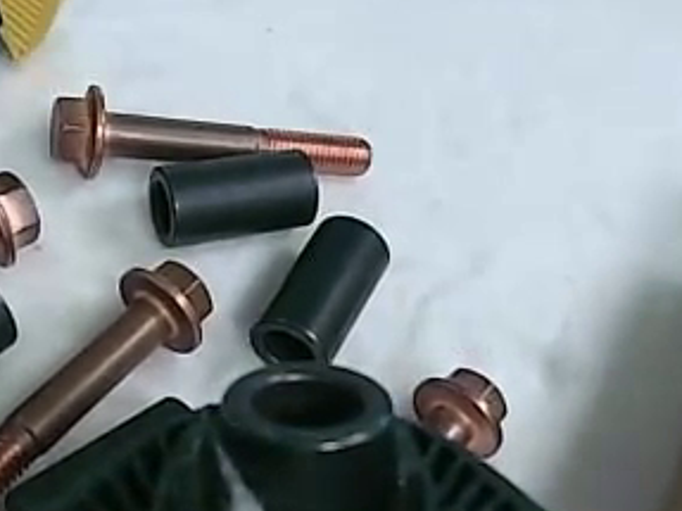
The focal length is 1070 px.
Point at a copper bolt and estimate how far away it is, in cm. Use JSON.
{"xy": [89, 136], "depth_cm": 22.8}
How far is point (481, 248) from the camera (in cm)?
26.1
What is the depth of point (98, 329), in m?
0.218
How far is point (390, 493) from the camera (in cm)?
12.3
